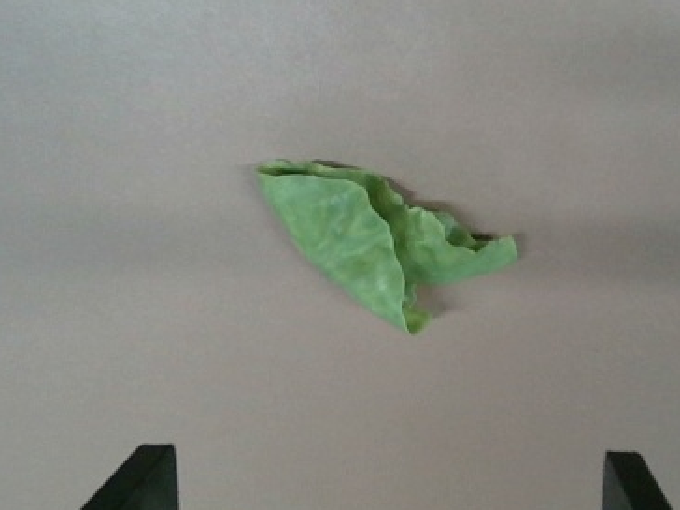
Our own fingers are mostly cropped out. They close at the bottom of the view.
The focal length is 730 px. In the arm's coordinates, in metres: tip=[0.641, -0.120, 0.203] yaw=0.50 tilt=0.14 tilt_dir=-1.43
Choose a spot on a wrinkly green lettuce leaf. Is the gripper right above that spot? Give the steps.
Wrinkly green lettuce leaf: pixel (376, 243)
Going straight down, the gripper lands at: (437, 249)
Offset right in the image ~ -0.030 m
Offset up in the image ~ 0.004 m
Image right, in the arm's axes = (cos(yaw), sin(yaw)) = (cos(0.50), sin(0.50)) = (0.878, 0.479)
Image up, in the arm's axes = (-sin(yaw), cos(yaw)) = (-0.479, 0.878)
Move = offset right * image right + offset up * image up = -0.030 * (0.878, 0.479) + 0.004 * (-0.479, 0.878) = (-0.028, -0.011) m
Goal = tip + move = (0.641, -0.120) + (-0.028, -0.011) = (0.613, -0.131) m
Length of the move = sqrt((-0.028)**2 + (-0.011)**2) = 0.030 m
Lined up (within 0.02 m)? 0.030 >= 0.02, so no
